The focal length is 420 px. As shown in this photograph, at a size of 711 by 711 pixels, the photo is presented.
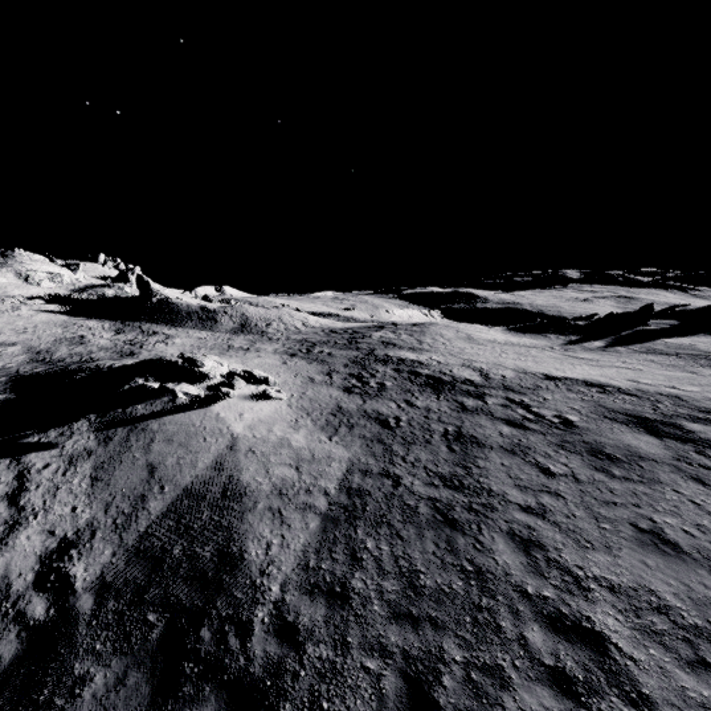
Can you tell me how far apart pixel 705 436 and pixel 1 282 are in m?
67.8

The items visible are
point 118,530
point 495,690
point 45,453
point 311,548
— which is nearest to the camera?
point 495,690

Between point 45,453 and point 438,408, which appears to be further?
point 438,408

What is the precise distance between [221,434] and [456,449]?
295 inches

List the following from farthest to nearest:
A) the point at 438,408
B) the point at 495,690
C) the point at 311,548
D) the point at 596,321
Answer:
the point at 596,321 > the point at 438,408 > the point at 311,548 > the point at 495,690

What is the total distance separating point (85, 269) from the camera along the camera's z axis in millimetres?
73302

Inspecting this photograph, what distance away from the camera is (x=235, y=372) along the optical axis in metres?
19.6

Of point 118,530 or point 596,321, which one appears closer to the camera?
point 118,530

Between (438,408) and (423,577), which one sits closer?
(423,577)

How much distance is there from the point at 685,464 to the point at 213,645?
40.1 ft

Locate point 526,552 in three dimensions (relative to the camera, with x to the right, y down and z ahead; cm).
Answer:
(334, 387, 877)

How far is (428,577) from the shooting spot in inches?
327

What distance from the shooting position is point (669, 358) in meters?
28.0

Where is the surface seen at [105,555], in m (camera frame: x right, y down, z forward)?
(-5.55, 4.41, 9.39)

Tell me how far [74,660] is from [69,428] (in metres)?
8.55

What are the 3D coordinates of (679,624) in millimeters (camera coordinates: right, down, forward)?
(5002, 4143, 7068)

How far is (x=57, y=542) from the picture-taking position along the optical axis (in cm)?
952

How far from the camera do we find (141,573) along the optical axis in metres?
8.88

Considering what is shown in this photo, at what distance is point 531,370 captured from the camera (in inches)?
898

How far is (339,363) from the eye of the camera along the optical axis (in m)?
24.0

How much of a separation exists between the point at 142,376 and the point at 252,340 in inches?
771

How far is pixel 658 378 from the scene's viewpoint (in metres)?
21.7

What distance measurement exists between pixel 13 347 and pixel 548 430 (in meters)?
35.1
